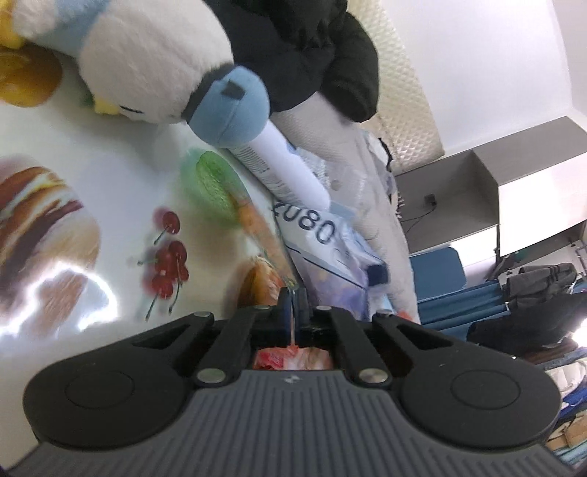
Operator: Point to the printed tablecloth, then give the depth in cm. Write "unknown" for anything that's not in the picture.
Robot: [110, 176], 16.5 centimetres
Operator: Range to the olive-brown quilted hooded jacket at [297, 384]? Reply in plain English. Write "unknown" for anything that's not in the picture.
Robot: unknown
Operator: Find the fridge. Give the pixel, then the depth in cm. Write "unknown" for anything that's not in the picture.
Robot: unknown
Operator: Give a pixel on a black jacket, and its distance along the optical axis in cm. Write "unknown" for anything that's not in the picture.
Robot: [312, 48], 44.3 centimetres
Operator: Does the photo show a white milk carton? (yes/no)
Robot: No
